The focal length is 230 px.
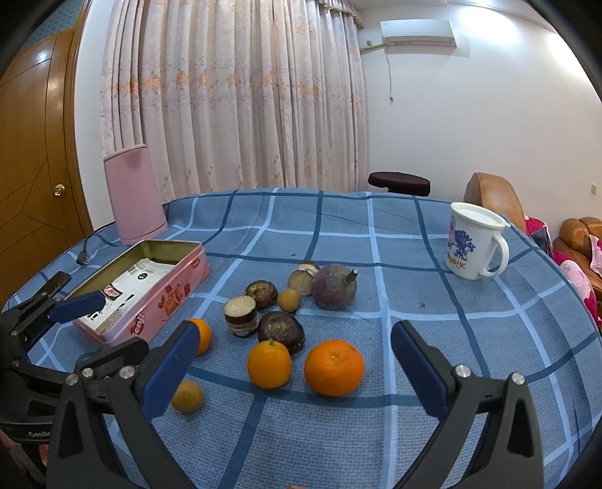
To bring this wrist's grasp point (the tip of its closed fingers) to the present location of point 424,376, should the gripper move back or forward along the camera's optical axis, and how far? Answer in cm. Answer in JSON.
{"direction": "back", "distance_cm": 5.9}

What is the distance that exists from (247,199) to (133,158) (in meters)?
0.292

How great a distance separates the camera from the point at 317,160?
73.38 inches

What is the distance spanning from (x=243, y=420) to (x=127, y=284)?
0.292 m

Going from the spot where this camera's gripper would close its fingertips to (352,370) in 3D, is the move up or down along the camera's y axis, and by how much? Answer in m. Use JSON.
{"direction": "down", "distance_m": 0.045}

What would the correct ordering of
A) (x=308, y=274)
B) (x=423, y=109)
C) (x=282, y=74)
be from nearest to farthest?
(x=308, y=274)
(x=282, y=74)
(x=423, y=109)

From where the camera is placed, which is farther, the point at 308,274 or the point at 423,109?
the point at 423,109

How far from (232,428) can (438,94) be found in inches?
108.23

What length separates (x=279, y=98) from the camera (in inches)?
52.57

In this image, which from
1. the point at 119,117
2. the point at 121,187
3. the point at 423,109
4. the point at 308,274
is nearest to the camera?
the point at 308,274

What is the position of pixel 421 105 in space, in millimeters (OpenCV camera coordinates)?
(1338, -1592, 1743)

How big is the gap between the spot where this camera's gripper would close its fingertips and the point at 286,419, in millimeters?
87

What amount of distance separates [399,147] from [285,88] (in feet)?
4.831

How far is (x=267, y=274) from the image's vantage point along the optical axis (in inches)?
12.66

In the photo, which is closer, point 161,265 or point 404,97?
point 161,265

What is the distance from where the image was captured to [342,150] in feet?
6.713

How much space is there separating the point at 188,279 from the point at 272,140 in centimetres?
136.7

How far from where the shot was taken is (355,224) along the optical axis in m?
0.433

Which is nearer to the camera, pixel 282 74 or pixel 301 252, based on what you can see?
pixel 301 252

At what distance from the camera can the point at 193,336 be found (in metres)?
0.100

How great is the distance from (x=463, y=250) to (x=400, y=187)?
183.5cm

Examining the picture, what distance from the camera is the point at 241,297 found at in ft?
0.767

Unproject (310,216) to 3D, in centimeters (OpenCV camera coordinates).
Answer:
(3.4, -8.3, 46.0)

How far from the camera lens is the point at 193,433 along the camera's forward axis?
126 mm

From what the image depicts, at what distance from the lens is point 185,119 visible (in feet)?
3.107

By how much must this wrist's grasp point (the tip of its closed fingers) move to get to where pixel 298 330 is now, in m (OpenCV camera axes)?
(0.003, 0.029, 0.071)

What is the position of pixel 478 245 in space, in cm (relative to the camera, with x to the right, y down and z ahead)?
(25.6, -1.6, 24.4)
